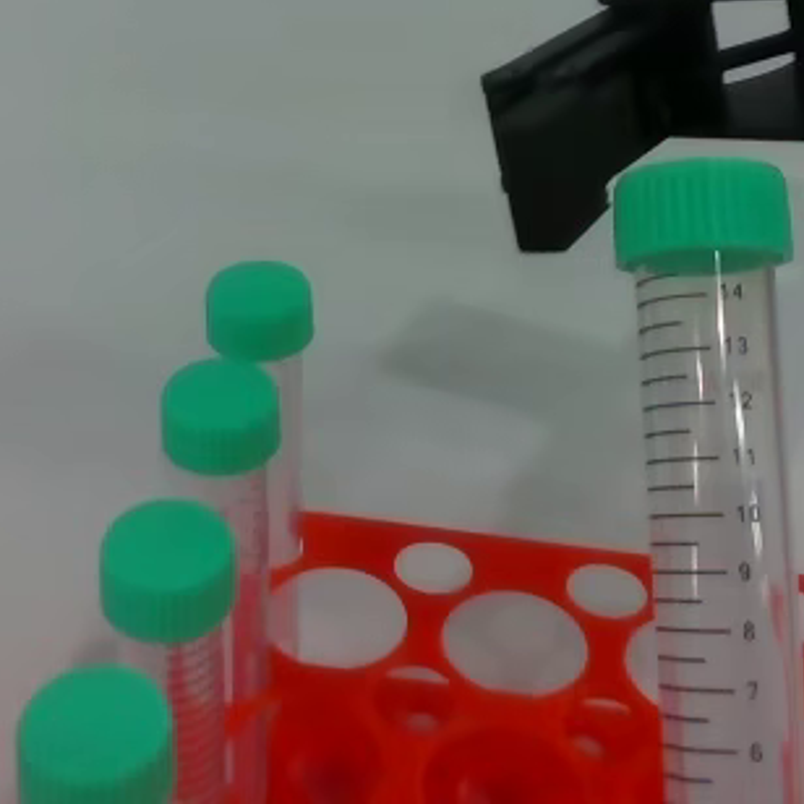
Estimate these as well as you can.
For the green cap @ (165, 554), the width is 2 cm.
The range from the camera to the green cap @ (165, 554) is 24 cm.
